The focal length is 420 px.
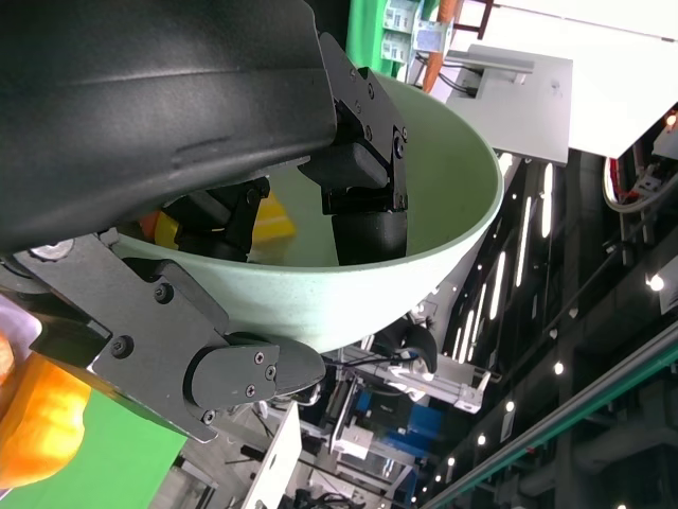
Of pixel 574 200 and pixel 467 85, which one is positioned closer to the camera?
pixel 467 85

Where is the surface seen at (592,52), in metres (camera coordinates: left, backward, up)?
(-0.961, -1.595, 0.792)

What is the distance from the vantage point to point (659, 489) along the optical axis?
354.3cm

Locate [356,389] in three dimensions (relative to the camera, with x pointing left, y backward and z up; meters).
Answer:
(-0.080, -3.381, -1.096)

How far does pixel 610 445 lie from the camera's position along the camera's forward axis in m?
3.954

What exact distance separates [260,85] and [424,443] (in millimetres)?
7053

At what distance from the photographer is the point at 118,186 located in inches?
2.61

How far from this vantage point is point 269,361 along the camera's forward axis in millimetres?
118

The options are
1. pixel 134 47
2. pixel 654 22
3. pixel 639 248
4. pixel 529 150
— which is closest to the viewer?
pixel 134 47

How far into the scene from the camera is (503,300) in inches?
250.28

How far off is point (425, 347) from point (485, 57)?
4.312 ft

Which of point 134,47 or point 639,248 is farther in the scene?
point 639,248

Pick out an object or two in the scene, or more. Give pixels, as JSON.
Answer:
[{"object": "cake", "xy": [270, 218]}]

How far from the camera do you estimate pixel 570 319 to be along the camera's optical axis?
505.6 cm

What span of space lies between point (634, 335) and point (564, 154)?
4132 millimetres

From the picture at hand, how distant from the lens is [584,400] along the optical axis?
4179mm

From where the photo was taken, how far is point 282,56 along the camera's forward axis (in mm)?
87

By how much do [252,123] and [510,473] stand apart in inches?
272.19
